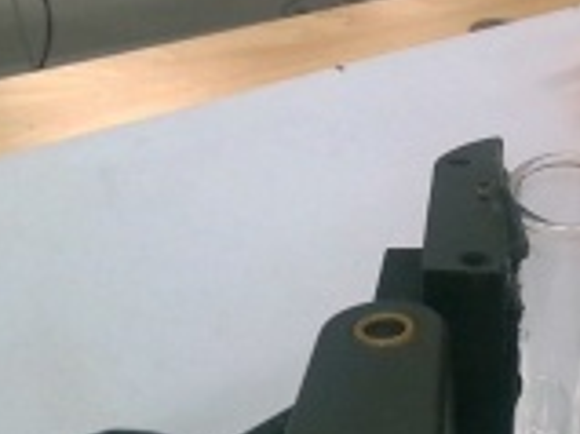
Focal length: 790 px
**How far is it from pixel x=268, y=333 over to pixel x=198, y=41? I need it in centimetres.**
approx 27.4cm

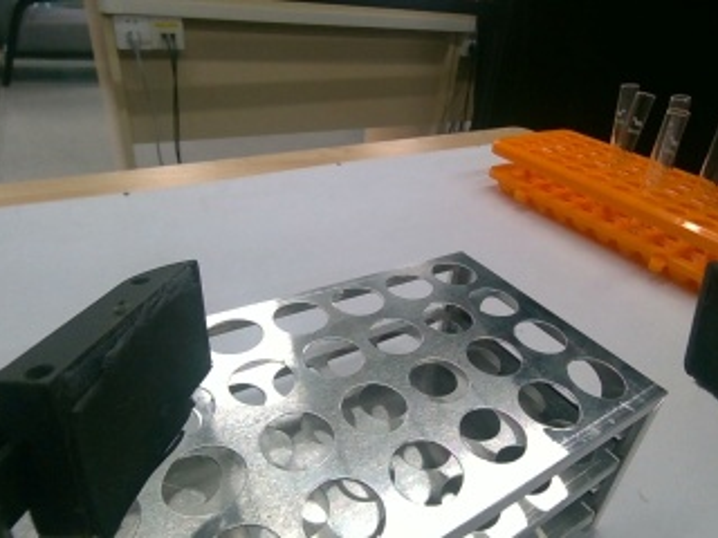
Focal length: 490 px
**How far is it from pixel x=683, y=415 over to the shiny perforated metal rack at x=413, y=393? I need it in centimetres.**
approx 18.6cm

